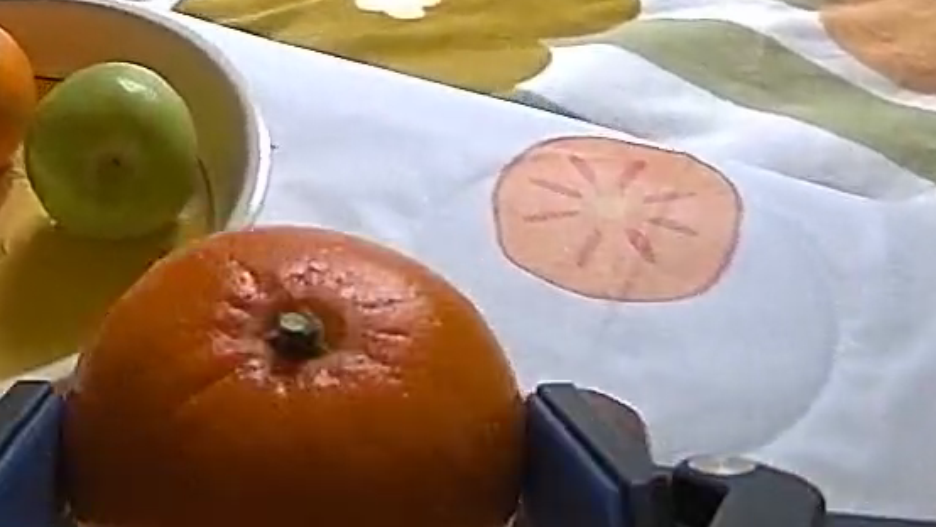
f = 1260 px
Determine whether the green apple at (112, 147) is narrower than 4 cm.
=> No.
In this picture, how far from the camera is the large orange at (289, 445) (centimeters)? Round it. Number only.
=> 12
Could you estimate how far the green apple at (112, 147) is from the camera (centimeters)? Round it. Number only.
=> 36
